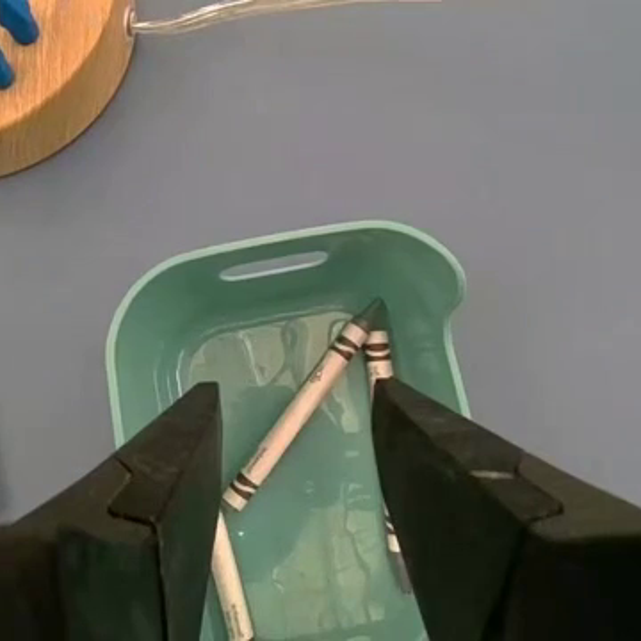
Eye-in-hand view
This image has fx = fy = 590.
Is 8.1 cm of forward travel too little to carry the fingertips to the point where they line up with the teal tray at [232, 314]? Format: JSON
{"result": true}
The teal tray at [232, 314] stays put; if you carried the grey-tipped white crayon at [346, 344] there, would you move it right or left across the image? Format: JSON
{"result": "left"}
gripper goes 5 cm forward, fingertips past the grey-tipped white crayon at [346, 344]? Format: JSON
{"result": false}
